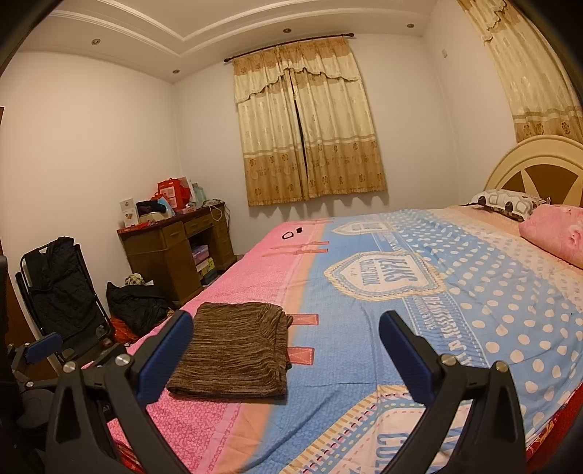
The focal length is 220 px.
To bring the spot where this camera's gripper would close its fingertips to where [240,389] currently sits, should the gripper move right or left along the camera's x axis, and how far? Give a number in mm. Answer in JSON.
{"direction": "left", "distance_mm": 66}

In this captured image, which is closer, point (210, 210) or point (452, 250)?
point (452, 250)

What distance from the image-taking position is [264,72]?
190.4 centimetres

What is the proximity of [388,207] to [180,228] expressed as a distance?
2050 millimetres

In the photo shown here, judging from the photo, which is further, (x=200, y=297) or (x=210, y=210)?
(x=210, y=210)

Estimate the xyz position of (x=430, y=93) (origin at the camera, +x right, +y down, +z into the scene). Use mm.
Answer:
(1617, -1715, 1598)

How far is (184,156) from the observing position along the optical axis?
96.33 inches

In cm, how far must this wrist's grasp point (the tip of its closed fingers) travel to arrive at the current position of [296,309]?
39.6

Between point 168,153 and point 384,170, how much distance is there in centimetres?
245.8

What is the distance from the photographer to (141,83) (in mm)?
1651

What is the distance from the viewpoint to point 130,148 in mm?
1689

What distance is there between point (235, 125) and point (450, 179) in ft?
8.137

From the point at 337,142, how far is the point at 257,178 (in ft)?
3.046

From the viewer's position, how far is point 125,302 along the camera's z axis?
54.88 inches

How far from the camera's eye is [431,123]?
1.712 metres

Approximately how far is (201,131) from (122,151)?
40.58 inches

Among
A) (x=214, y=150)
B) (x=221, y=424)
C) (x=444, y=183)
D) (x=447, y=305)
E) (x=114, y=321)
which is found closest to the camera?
(x=221, y=424)

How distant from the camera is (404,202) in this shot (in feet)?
6.870

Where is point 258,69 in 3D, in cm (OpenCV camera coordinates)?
(-29.2, -204.6, 190.7)

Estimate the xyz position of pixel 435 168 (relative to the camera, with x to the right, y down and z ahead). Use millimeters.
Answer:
(1618, -862, 1862)

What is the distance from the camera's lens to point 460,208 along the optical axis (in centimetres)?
124.5

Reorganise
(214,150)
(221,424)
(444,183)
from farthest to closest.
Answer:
(214,150), (444,183), (221,424)

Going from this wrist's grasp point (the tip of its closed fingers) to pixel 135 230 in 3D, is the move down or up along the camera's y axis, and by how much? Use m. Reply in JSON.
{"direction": "up", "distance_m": 0.189}

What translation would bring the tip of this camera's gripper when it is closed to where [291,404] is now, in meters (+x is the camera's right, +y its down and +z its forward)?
(0.010, 0.187, 0.136)

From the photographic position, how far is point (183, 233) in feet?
5.816

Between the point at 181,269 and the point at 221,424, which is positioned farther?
the point at 181,269

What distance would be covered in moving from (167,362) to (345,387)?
287 mm
